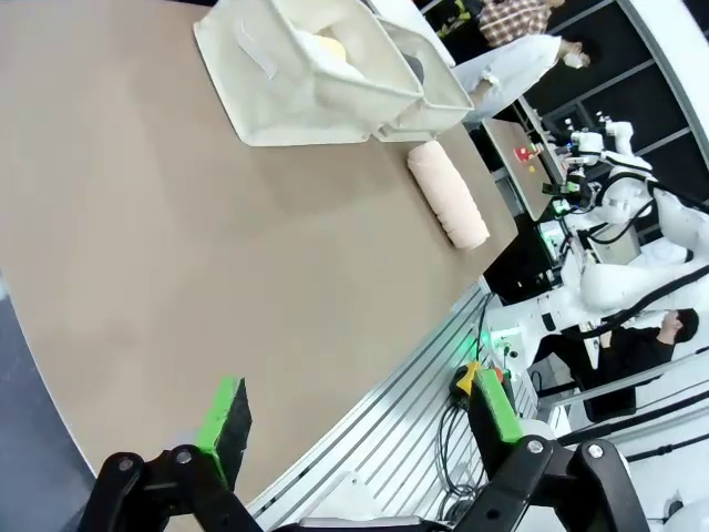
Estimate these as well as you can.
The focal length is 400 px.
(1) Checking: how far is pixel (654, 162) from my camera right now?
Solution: ~3.172 m.
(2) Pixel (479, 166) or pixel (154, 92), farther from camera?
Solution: Pixel (479, 166).
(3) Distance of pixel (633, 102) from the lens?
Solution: ~3.126 m.
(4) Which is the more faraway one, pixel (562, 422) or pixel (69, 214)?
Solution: Pixel (562, 422).
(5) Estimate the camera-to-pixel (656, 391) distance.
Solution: ~2.239 m.
